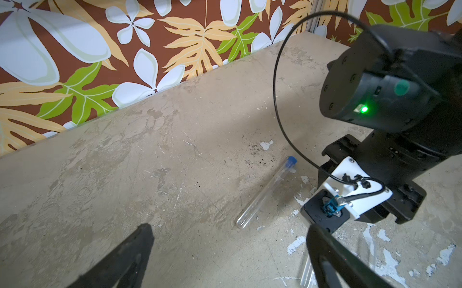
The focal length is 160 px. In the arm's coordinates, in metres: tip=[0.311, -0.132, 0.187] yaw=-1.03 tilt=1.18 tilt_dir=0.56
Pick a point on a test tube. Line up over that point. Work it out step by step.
Test tube: at (254, 206)
Spot straight below the gripper: (235, 267)
Offset right in the image ≈ 0.033 m
Offset up in the image ≈ 0.079 m
Image right, in the arm's axes = (cos(yaw), sin(yaw)) = (cos(-1.03), sin(-1.03)) = (0.515, -0.857)
Image up, in the arm's axes = (-sin(yaw), cos(yaw)) = (0.857, 0.515)
Move = offset right · image right + offset up · image up = 0.033 · (0.515, -0.857) + 0.079 · (0.857, 0.515) = (0.085, 0.012) m
Target = tip + move = (0.311, -0.132) + (0.085, 0.012) = (0.396, -0.120) m
Length of the move = √(0.085² + 0.012²) = 0.086 m
Lined up before moving (within 0.02 m)? 0.086 ≥ 0.02, so no
